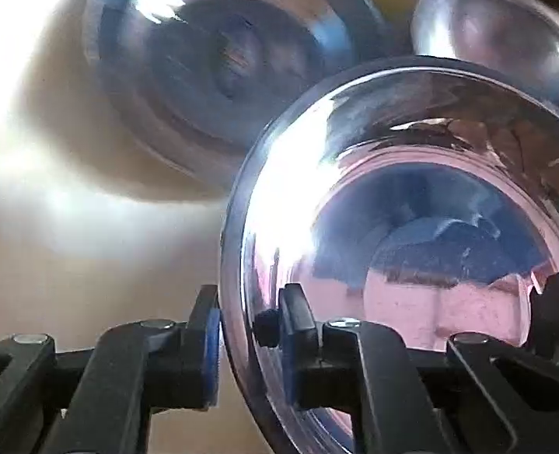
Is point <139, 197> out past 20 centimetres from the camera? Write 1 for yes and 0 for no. 1
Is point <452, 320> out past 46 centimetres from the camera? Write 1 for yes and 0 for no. 0
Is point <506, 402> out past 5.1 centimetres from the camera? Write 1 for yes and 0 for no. 1
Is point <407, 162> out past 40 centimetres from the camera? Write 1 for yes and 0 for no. 0
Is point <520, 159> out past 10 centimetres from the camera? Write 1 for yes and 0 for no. 1
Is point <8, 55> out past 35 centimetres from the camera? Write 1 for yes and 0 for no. 0
